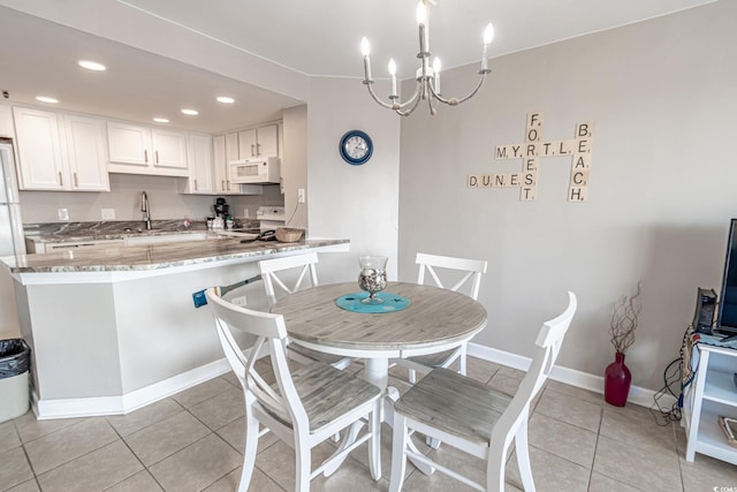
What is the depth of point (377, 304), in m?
1.699
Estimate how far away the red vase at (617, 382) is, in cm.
209.4
